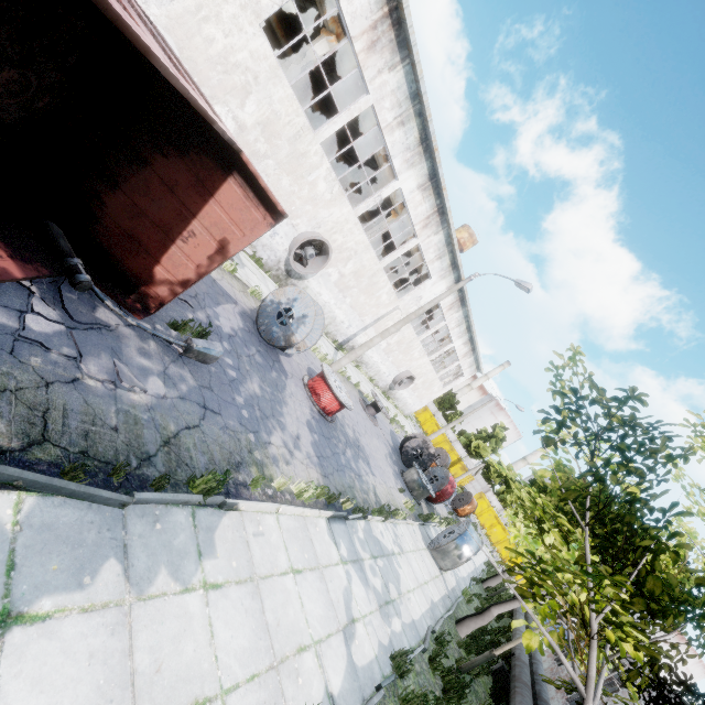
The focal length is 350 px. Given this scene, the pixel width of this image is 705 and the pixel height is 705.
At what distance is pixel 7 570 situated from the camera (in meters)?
2.72

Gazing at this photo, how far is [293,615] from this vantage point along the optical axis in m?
5.25

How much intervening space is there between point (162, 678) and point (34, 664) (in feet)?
3.67

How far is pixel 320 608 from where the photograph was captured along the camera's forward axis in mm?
5902

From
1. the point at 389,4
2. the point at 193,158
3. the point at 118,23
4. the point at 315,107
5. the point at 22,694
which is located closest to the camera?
the point at 118,23

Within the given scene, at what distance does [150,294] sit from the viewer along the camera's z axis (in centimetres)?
612

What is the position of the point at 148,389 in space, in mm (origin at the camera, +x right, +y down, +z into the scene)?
(-3073, 555, 5301)

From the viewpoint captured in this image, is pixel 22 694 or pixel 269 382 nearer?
pixel 22 694

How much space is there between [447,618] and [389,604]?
488 centimetres

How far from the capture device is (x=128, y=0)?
322 centimetres

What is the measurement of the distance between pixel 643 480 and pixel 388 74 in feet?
51.4

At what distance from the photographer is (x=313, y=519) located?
24.6ft

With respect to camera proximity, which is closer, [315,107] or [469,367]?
[315,107]

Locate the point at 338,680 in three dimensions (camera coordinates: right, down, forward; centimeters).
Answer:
(-20, 487, 524)

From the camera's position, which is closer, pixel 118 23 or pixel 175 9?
pixel 118 23

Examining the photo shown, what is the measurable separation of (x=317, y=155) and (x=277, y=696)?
16176 mm

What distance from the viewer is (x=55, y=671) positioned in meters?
2.63

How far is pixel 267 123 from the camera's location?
13.1 m

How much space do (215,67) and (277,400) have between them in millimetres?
10861

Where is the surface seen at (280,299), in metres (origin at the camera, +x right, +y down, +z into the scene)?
(-2.35, -1.74, 11.49)

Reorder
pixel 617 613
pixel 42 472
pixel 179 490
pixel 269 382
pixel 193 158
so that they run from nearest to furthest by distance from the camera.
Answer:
1. pixel 617 613
2. pixel 42 472
3. pixel 179 490
4. pixel 193 158
5. pixel 269 382

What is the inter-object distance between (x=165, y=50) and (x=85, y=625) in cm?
532

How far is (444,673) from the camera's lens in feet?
26.7
